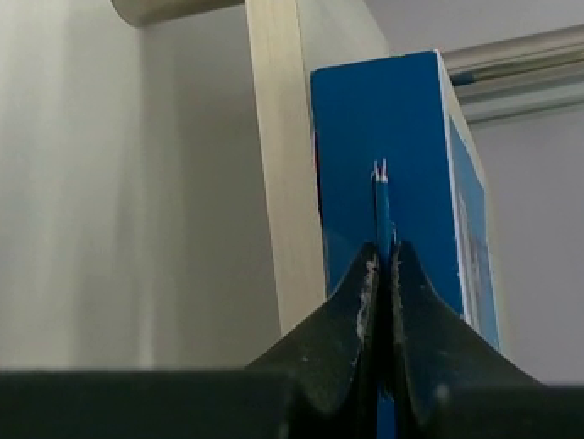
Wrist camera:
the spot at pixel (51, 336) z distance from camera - 7 in.
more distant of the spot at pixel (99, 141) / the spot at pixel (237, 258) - The spot at pixel (237, 258).
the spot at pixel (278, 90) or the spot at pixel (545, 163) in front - The spot at pixel (278, 90).
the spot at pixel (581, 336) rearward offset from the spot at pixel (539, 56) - 5 in.
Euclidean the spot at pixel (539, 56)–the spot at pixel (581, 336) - 9 in.
